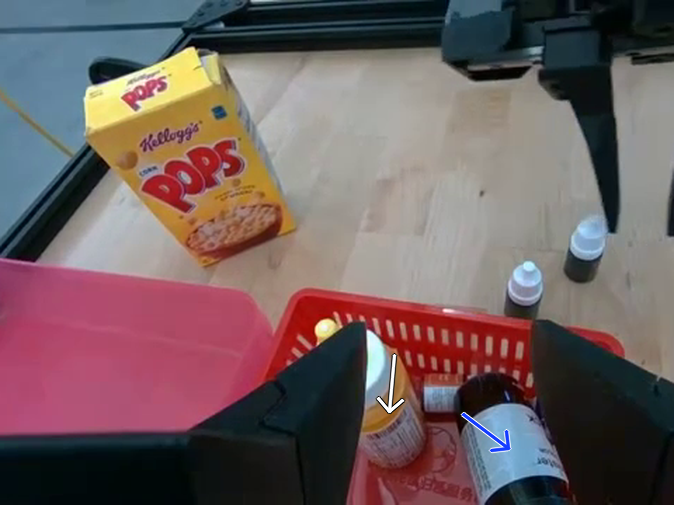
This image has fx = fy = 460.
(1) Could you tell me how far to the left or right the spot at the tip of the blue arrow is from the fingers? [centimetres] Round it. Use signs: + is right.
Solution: 3
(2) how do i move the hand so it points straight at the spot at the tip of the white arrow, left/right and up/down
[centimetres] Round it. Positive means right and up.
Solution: -2, -5
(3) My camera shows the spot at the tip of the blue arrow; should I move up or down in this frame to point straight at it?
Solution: down
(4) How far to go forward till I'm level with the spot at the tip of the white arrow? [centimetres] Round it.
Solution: 4
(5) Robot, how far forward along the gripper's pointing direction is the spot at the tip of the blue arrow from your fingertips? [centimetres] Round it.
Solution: 4
